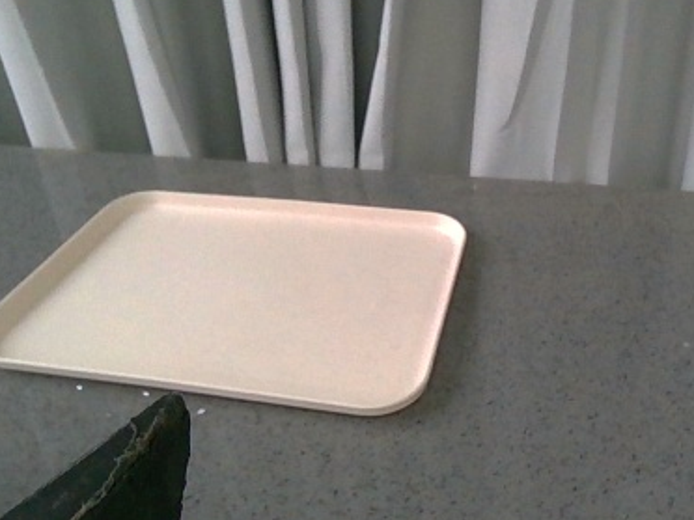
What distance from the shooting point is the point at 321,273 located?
56.8cm

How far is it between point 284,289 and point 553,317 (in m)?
0.194

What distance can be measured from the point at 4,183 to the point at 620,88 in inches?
22.46

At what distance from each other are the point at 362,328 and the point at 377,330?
0.034ft

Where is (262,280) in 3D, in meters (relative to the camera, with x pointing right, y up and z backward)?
(-0.062, -0.015, -0.567)

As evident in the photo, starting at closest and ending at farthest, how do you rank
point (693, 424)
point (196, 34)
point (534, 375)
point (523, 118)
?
point (693, 424), point (534, 375), point (523, 118), point (196, 34)

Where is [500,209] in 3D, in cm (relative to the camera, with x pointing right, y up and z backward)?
(13.4, 4.4, -63.6)

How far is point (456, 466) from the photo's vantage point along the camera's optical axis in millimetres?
398

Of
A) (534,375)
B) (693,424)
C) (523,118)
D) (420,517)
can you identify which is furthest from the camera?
(523,118)

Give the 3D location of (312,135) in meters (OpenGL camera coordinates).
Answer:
(-0.031, 0.120, -0.721)

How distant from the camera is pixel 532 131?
2.085 feet

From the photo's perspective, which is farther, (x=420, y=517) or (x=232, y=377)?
(x=232, y=377)

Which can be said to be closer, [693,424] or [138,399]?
[693,424]

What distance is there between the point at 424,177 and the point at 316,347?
25.9 cm

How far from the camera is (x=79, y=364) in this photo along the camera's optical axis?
496 mm

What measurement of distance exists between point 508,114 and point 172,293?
0.311m

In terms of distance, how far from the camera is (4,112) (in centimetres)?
83.7

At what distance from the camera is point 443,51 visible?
64.9 cm

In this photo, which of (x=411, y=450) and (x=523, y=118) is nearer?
(x=411, y=450)

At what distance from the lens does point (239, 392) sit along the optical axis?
0.453 meters

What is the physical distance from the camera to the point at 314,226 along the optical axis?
63.0 cm

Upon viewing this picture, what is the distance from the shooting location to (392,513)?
1.237 ft

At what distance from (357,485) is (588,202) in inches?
14.21
